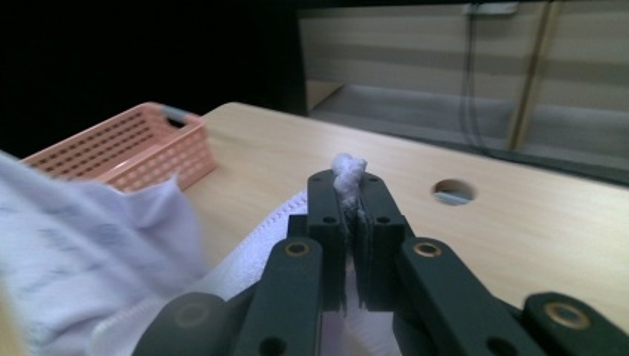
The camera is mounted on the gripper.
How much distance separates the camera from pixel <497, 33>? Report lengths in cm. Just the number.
119.0
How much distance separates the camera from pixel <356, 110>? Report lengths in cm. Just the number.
192.2
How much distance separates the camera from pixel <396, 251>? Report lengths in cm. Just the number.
7.8
